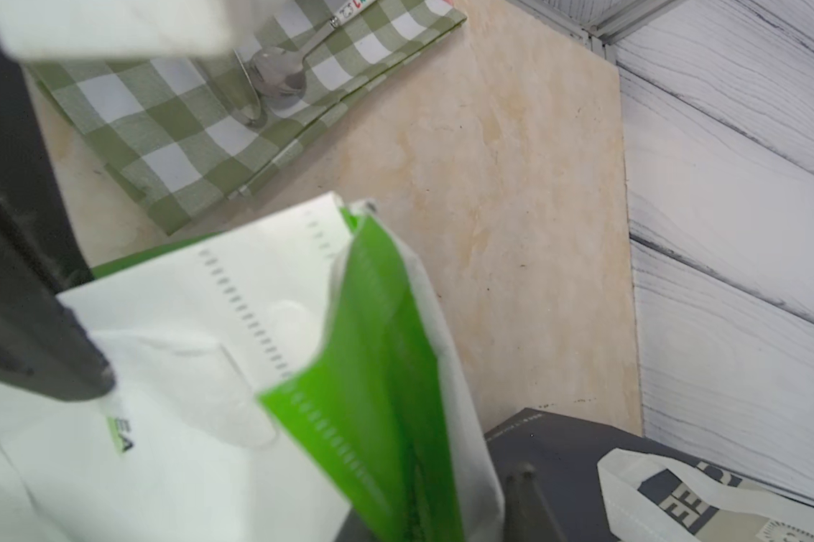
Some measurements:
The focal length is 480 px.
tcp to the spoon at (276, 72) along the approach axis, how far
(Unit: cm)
27.4 cm or so.
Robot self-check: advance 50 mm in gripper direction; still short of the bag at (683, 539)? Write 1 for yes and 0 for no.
1
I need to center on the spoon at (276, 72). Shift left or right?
Left, no doubt.
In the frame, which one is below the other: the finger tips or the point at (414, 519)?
The point at (414, 519) appears below the finger tips in the frame.
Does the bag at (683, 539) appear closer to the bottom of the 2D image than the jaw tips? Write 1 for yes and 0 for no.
1.
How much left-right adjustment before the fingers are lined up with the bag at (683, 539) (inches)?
Roughly 4.5 in right for the bag at (683, 539).
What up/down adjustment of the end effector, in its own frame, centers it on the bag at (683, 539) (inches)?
It's 6.1 in down.
